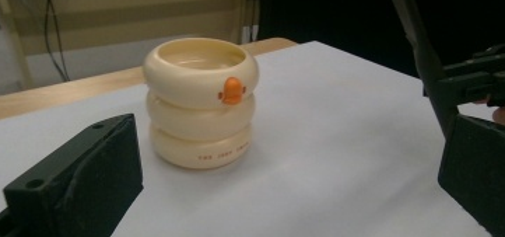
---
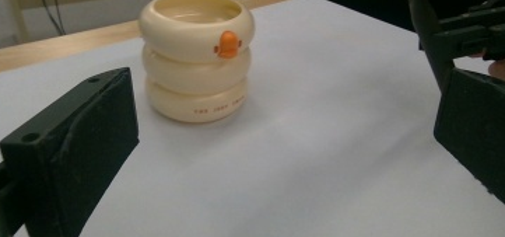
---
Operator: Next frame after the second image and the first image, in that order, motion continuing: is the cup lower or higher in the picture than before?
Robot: Lower.
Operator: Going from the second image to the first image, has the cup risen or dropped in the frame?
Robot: Dropped.
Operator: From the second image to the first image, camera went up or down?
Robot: Up.
